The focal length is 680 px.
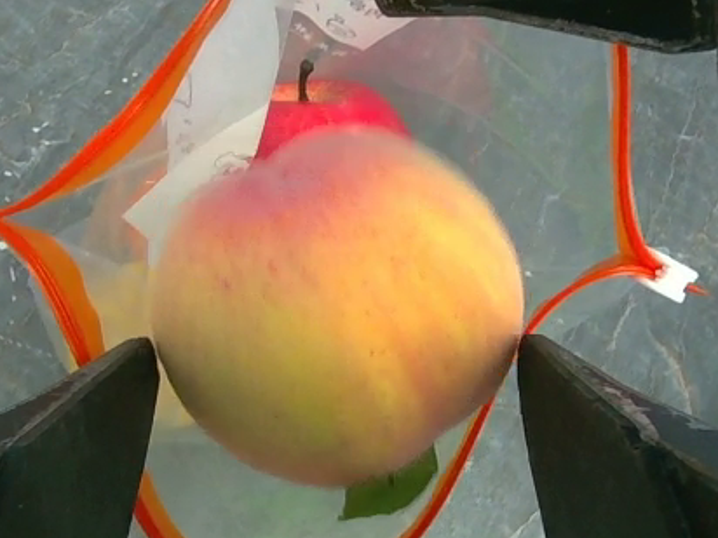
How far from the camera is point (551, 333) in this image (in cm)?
41.5

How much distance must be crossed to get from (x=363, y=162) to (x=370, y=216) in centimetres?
1.4

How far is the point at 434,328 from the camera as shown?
0.425 feet

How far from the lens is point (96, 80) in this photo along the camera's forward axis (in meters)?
0.396

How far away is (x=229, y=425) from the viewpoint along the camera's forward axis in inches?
5.32

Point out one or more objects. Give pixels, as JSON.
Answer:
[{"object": "orange-red zipper", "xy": [75, 319]}]

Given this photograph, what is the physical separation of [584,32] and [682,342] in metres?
0.353

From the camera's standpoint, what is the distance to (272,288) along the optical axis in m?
0.128

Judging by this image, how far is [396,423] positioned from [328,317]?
24 mm

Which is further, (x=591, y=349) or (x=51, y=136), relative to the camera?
(x=591, y=349)

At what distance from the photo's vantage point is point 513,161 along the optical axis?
1.511ft

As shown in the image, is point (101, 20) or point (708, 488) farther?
point (101, 20)

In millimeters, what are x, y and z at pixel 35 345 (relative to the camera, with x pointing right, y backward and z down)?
(-158, -328, 37)

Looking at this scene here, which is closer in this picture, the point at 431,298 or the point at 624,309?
the point at 431,298

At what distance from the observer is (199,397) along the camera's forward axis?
0.449 ft

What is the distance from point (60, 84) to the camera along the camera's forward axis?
0.388 m

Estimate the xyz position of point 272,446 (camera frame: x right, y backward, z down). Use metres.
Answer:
(-0.017, -0.133, 0.035)

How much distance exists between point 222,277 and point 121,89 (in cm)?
31.0
